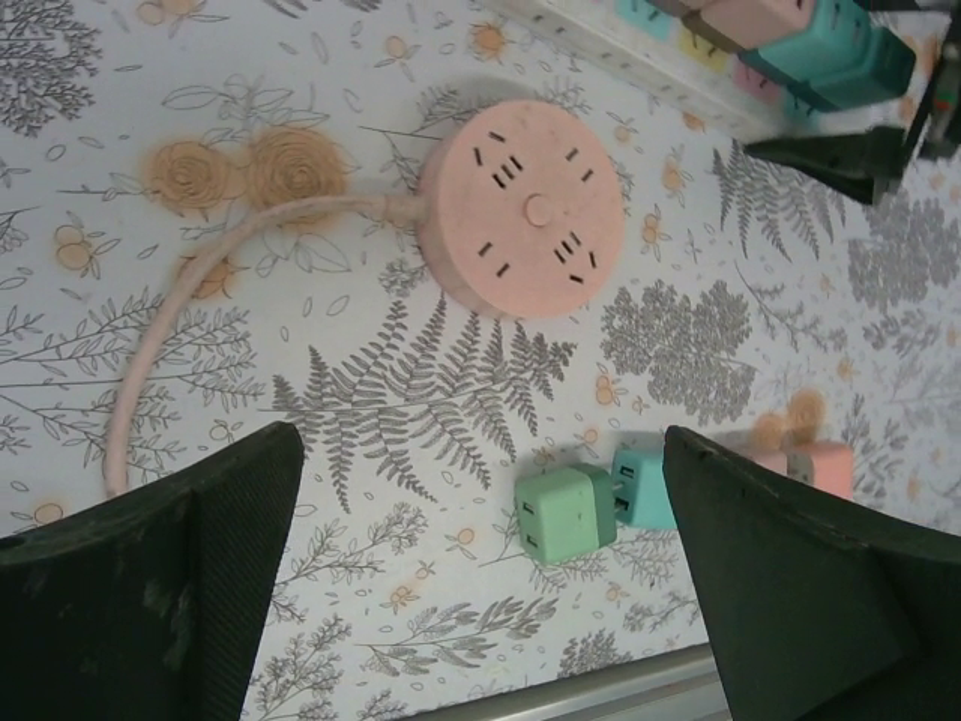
Q: Taking image rows numbered from the bottom, is the row of the teal cube plug seen at <641, 502> minus the row of the round pink socket seen at <521, 232> negative or positive?
A: negative
Q: Suppose a haze effect is added that grows stronger toward the bottom of the picture; which of the round pink socket seen at <521, 232> or the teal cube plug seen at <641, 502> looks hazier?
A: the teal cube plug
